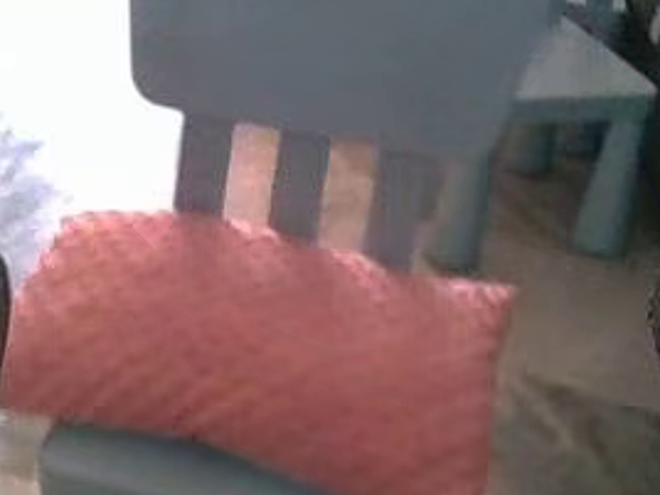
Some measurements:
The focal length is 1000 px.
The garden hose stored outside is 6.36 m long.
<question>How far is point (451, 474) from me, looking through this camera?</question>
<answer>Around 75.4 centimetres</answer>
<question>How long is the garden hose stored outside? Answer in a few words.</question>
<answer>6.36 m</answer>
<question>Determine whether point (289, 94) is positioned farther from the camera than point (338, 478). Reply YES or NO.</question>
<answer>YES</answer>
<question>Judge whether point (313, 146) lies more than 40 centimetres away from the camera. Reply YES or NO.</question>
<answer>YES</answer>
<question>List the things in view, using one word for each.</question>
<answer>Chair, pillow, table, floor</answer>
<question>Could you estimate how far the pink pillow at pixel (257, 365) is from the camera?</question>
<answer>Around 77.4 centimetres</answer>
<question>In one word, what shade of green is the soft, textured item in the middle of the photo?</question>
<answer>Pink</answer>
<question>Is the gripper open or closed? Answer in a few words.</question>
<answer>It looks open</answer>
